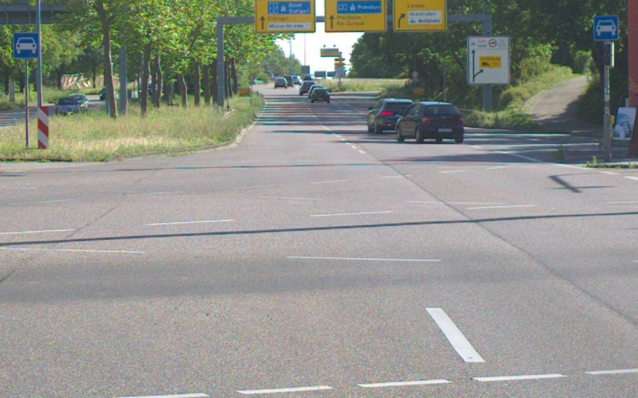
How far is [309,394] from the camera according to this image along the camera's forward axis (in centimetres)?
1144

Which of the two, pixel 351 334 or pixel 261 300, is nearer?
pixel 351 334

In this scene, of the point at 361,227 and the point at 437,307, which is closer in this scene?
the point at 437,307

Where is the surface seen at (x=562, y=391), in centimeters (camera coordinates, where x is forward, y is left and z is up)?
(1154, -130, -102)

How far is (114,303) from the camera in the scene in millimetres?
15888

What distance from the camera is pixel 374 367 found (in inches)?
490

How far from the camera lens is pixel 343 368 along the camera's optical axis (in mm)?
12329

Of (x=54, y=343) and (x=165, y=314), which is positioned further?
(x=165, y=314)

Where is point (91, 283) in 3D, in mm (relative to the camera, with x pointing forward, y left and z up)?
(17602, 1876, -689)

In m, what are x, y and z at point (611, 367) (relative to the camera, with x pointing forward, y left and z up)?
(12.60, -1.70, -0.97)

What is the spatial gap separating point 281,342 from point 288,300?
259 cm

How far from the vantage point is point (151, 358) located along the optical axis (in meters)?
12.8

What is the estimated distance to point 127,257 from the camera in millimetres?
20356

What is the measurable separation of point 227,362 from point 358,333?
1768 mm

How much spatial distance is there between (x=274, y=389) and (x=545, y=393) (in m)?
1.45

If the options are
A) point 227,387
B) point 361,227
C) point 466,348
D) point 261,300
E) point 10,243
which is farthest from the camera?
point 361,227

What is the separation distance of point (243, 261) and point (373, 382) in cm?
802

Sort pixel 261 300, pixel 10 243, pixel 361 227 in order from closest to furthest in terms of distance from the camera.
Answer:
1. pixel 261 300
2. pixel 10 243
3. pixel 361 227

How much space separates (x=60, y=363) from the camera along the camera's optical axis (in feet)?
41.1

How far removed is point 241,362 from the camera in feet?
41.3

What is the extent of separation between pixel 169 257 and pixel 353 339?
6.66 m

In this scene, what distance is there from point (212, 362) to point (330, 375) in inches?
33.6

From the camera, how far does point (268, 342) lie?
13638 mm
